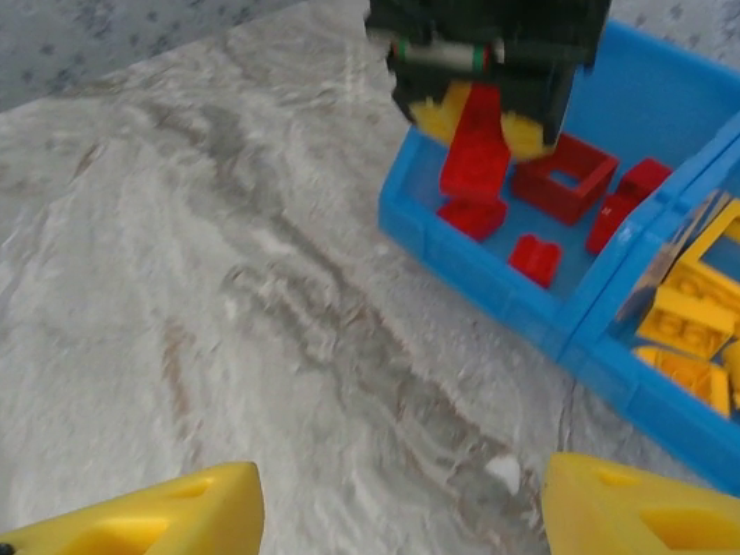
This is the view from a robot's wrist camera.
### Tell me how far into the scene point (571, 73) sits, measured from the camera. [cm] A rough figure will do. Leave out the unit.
24

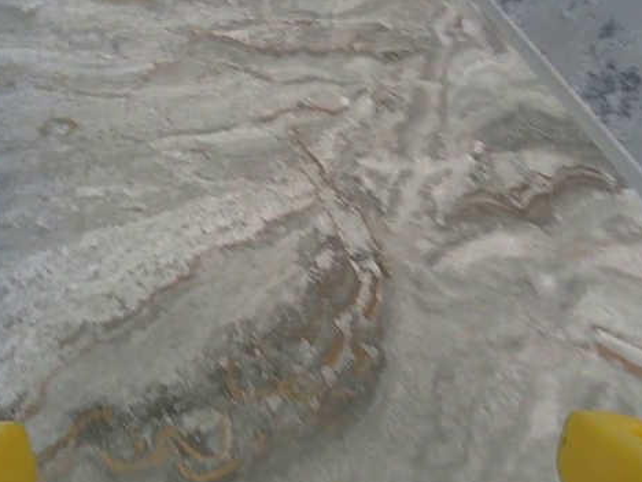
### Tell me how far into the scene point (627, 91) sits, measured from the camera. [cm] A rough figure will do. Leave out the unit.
32

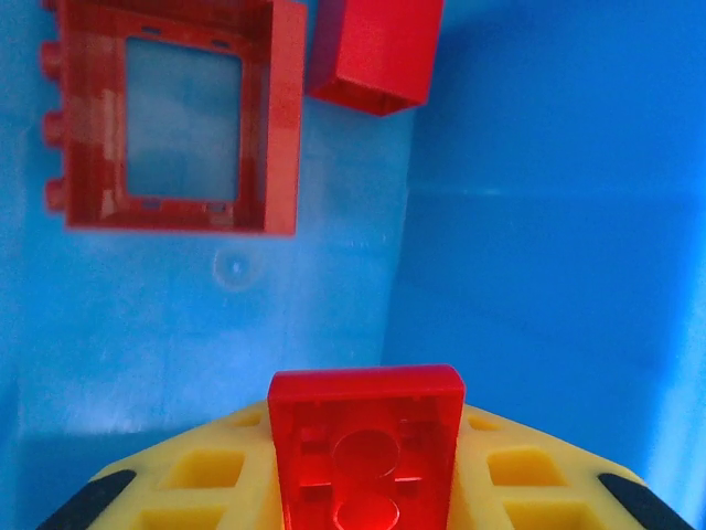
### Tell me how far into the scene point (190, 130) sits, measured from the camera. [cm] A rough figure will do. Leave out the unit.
14

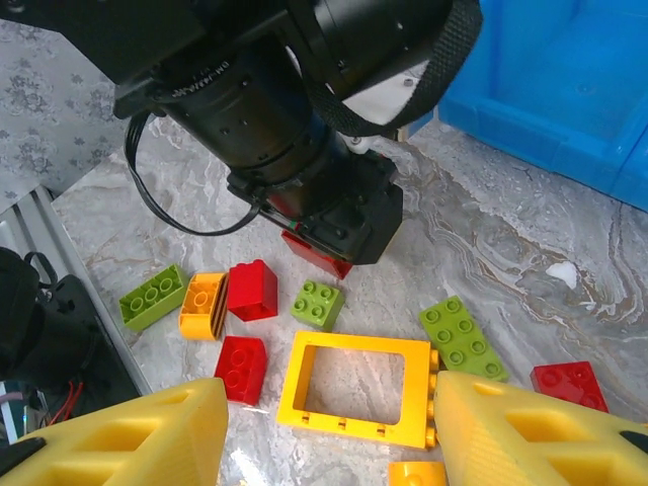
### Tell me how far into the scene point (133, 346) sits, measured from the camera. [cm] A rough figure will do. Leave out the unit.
37

